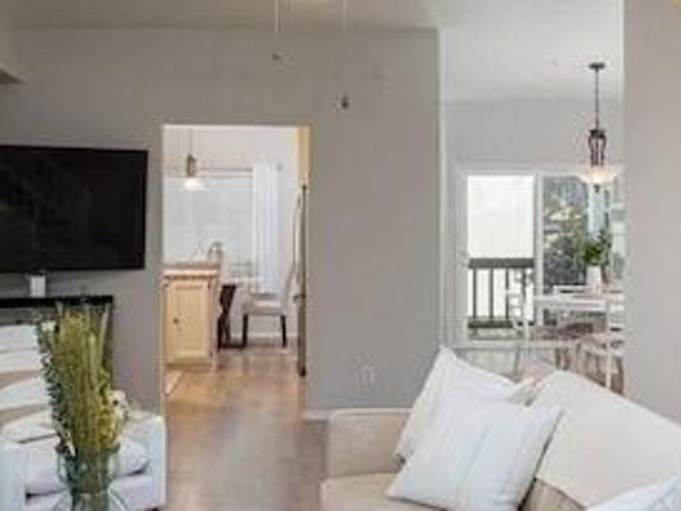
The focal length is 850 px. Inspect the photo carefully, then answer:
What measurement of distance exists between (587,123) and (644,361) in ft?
17.1

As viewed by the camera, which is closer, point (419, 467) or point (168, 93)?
point (419, 467)

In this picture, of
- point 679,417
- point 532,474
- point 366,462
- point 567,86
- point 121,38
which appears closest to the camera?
point 532,474

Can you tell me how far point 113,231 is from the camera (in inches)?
228

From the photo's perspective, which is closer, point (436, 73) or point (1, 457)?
point (1, 457)

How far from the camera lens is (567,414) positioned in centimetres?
255

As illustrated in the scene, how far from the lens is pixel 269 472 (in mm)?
4645

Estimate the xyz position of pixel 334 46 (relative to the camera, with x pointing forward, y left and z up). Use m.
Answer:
(6.04, 0.06, 1.48)

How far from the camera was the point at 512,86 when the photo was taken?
28.3 ft

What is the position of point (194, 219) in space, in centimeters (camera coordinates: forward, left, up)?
(985, 173, 43)

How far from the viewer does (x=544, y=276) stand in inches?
387

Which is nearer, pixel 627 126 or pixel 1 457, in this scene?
pixel 1 457

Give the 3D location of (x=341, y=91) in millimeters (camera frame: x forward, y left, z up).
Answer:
(6060, 6, 1162)

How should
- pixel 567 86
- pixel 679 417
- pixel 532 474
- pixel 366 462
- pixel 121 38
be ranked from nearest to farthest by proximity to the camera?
pixel 532 474 → pixel 366 462 → pixel 679 417 → pixel 121 38 → pixel 567 86

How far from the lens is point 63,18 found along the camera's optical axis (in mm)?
5516

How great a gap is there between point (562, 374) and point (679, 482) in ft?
3.56

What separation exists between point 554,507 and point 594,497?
0.22 metres

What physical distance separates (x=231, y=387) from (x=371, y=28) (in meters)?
3.21

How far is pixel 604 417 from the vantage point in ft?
7.85

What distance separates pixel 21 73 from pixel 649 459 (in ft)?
16.5

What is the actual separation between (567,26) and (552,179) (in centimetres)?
375

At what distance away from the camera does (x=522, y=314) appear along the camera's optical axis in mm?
7294

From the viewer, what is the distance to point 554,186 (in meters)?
9.78
